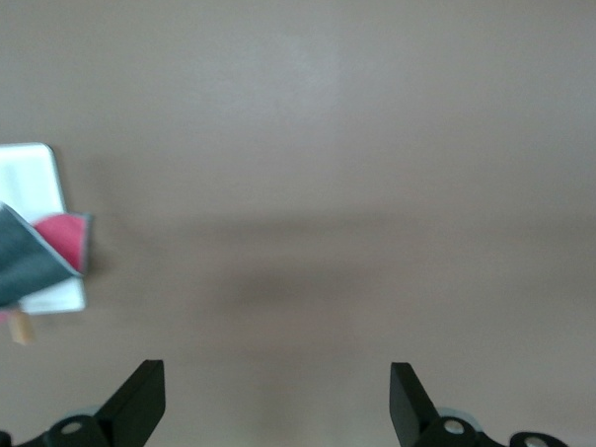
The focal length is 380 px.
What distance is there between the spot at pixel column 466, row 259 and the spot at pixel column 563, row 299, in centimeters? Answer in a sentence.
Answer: The straight-line distance between the spot at pixel column 466, row 259 and the spot at pixel column 563, row 299 is 18.1 centimeters.
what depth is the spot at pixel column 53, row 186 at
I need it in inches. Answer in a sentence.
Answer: Seen from the camera, the spot at pixel column 53, row 186 lies at a depth of 21.0 inches.
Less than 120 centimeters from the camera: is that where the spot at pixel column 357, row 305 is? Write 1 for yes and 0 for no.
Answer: 1
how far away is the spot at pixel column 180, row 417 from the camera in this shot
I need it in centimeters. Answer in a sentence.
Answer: The range from the camera to the spot at pixel column 180, row 417 is 63.3 centimeters.
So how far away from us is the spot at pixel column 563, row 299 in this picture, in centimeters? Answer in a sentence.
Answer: The distance from the camera to the spot at pixel column 563, row 299 is 59.5 centimeters.
